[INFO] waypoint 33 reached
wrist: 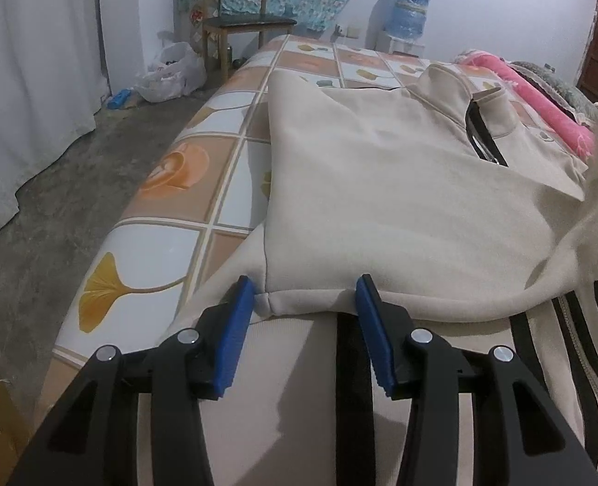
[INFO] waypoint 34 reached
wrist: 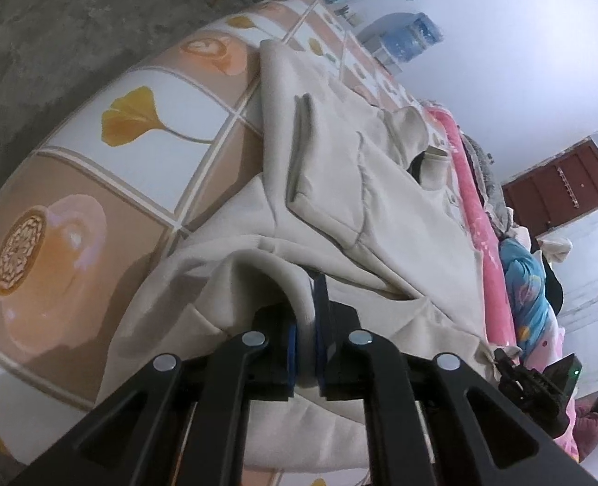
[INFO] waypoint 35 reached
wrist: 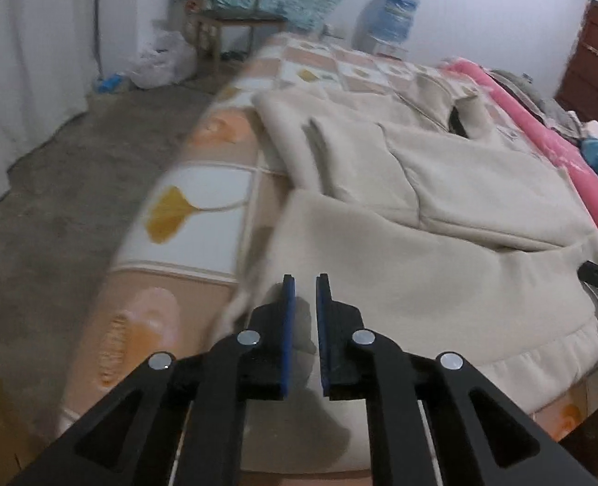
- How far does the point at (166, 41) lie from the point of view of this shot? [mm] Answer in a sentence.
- It's roughly 1288mm from the lens.
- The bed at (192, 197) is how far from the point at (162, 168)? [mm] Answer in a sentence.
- I'd say 860mm.
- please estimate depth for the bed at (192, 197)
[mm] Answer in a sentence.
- Its depth is about 186mm.
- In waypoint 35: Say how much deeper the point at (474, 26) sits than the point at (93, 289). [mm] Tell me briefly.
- 824mm behind.
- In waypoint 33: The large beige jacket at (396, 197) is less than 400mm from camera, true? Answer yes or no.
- yes
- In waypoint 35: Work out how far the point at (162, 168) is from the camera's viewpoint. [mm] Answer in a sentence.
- The depth is 904mm.
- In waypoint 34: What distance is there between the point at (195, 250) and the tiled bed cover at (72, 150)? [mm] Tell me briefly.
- 82mm or so.
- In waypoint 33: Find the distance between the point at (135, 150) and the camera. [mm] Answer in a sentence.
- The point at (135, 150) sits about 1003mm away.
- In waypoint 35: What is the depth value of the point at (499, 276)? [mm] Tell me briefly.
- 182mm.
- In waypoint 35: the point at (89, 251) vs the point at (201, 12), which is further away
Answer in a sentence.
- My answer is the point at (201, 12).
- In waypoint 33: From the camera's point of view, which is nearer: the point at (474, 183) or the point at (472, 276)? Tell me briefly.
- The point at (472, 276).
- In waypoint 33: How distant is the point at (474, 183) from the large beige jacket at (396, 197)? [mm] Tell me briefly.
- 85mm
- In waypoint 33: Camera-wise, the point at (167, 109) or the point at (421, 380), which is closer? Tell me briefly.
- Looks like the point at (421, 380).
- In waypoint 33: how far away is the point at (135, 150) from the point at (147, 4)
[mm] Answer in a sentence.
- It comes to 941mm.
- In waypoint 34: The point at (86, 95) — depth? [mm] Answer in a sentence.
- I'd say 517mm.
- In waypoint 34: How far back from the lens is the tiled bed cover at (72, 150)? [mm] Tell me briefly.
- Around 100mm.
